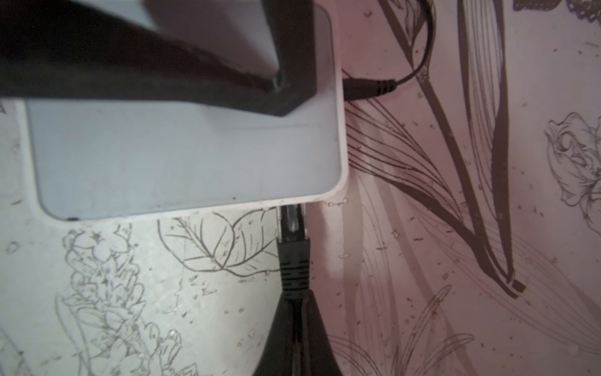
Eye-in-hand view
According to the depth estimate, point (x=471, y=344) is 4.5 in from the camera.
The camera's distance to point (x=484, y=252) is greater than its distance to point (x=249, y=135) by 1.6 in.
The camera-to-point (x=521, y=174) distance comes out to 4.6 in.
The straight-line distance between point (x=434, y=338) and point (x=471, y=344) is 0.9 in.
